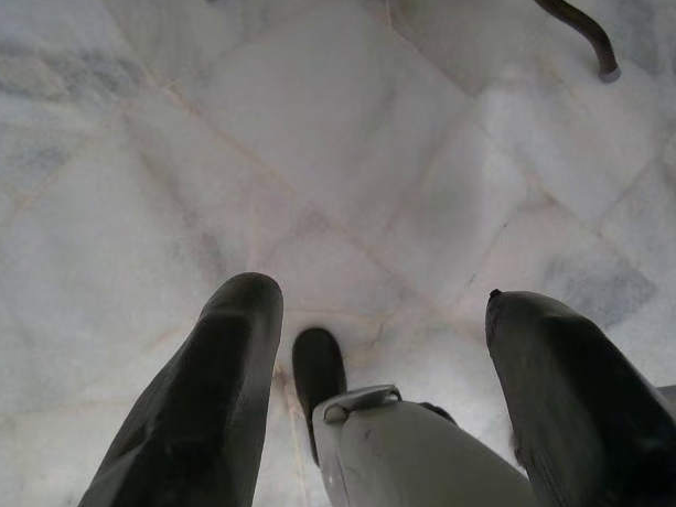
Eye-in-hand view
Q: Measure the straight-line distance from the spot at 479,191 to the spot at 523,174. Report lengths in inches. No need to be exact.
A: 3 in
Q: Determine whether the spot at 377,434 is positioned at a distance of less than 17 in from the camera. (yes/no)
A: yes
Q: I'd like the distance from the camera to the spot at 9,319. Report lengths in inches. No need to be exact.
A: 24 in
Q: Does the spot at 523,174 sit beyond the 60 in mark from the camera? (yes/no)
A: no
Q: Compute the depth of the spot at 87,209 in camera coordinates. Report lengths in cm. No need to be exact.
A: 63 cm
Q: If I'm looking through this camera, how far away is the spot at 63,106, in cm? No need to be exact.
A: 64 cm
